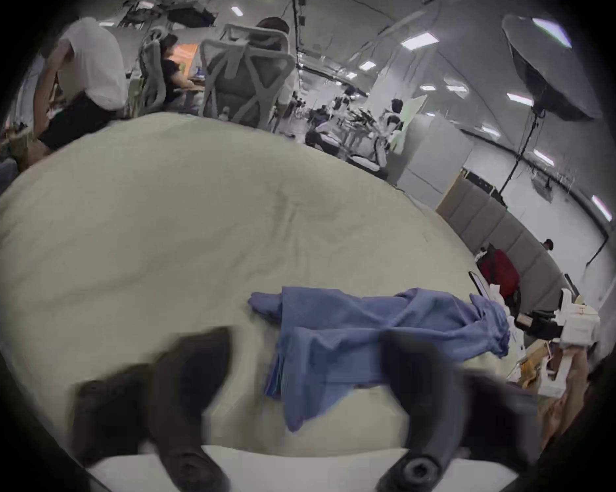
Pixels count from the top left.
1. Order the spot at x=245, y=209 and the spot at x=448, y=271 by distance to the camera: which is closest?
spot at x=245, y=209
2. distance from camera to the spot at x=327, y=141? Use cm. Digits only.
321.7
3. Which is the closer of the two, the spot at x=188, y=251 or the spot at x=469, y=223?
spot at x=188, y=251
4. Is the spot at x=372, y=141 farther from the camera than the spot at x=442, y=229, or is it the other way around?
spot at x=372, y=141
5. Using depth, how far is the spot at x=245, y=209 from the spot at x=327, y=141? Use cm. Digits only.
355.8
